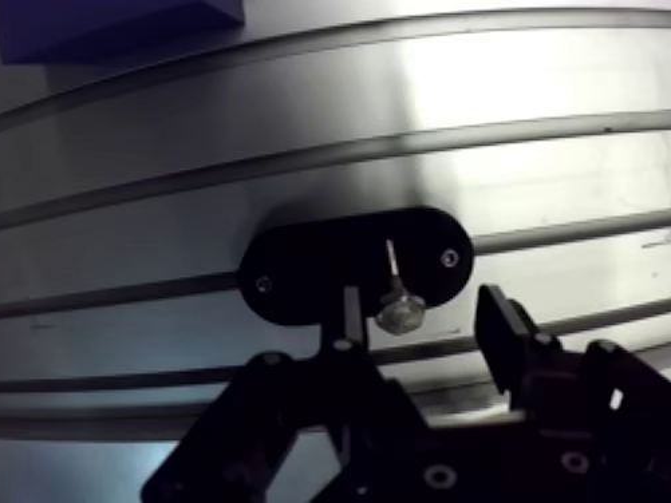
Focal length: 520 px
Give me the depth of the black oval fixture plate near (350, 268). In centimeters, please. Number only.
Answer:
22.0
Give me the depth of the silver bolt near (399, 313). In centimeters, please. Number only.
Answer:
18.4
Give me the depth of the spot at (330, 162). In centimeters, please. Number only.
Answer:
22.2
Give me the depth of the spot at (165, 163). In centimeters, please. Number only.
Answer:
21.9
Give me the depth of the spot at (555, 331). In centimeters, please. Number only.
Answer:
24.3
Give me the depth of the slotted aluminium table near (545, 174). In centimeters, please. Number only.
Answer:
21.7
